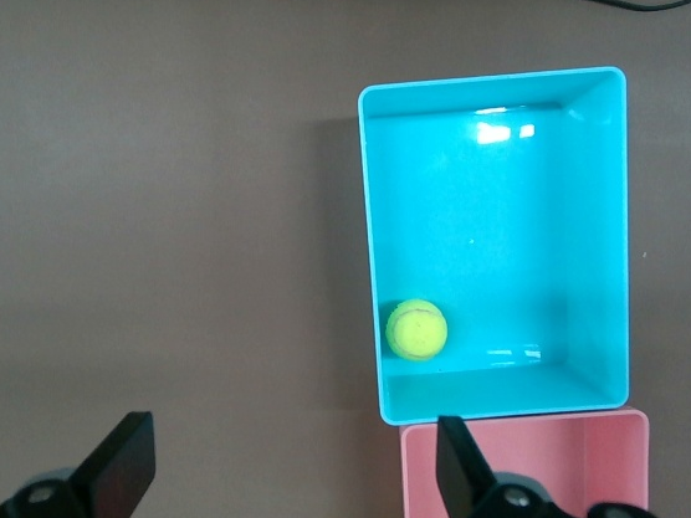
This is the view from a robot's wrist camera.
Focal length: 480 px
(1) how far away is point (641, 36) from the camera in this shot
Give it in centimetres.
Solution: about 51.5 cm
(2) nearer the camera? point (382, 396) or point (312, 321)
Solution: point (382, 396)
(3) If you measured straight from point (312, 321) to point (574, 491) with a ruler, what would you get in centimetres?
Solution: about 37.5 cm
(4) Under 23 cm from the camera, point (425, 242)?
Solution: no
